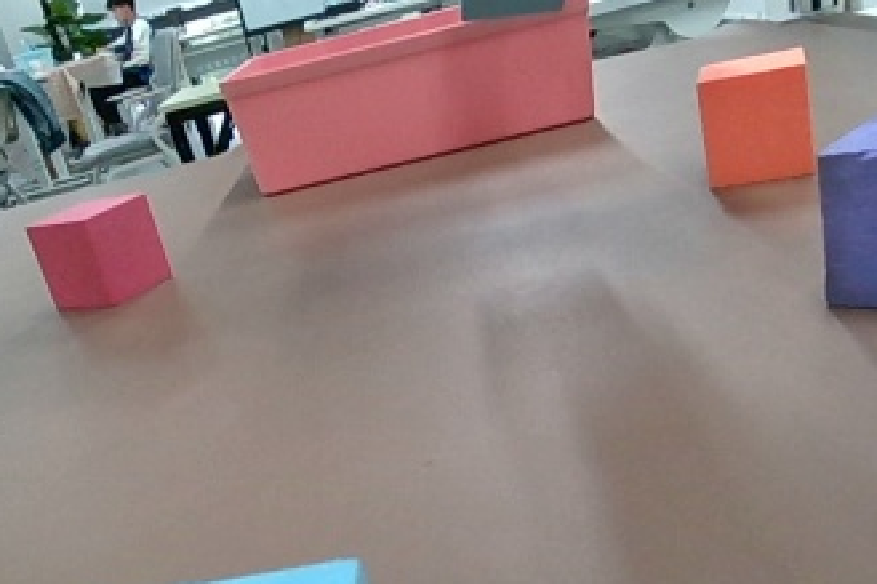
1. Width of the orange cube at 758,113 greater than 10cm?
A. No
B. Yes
A
